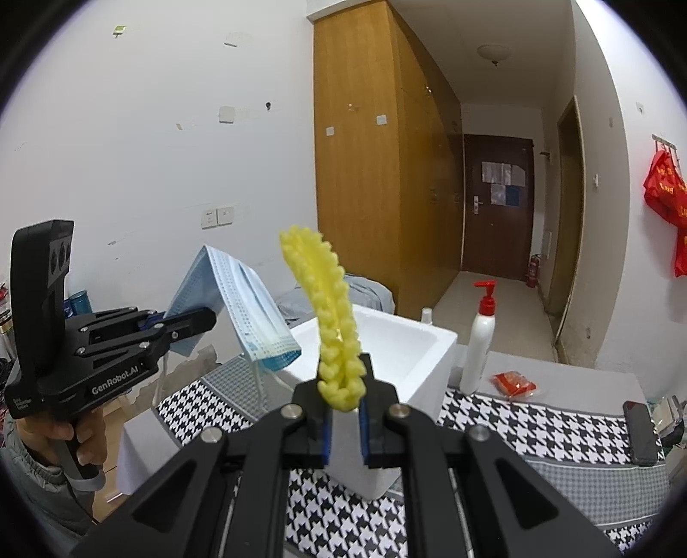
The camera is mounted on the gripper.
how far away is point column 199, row 211 from the red packet at pixel column 515, row 383
about 1.27 m
I need the actual distance from the houndstooth-covered table at pixel column 537, row 425 to the pump bottle at pixel column 481, row 339, not the on-screen one.
about 0.19 m
I'd like the distance from the camera to the houndstooth-covered table at pixel column 537, row 425.
about 0.30 m
For the red packet at pixel column 515, row 383 and the mask at pixel column 245, row 313, how much farther from the camera is the first?
about 0.23 m
Along the viewing direction, how far away is the white foam box at pixel column 395, row 344?
about 0.35 m
Out of the pump bottle at pixel column 481, row 339 and point column 500, row 98, which one is the farther away?
point column 500, row 98
Tell me how much more distant point column 500, row 161 is than point column 463, row 338.
about 0.89 m
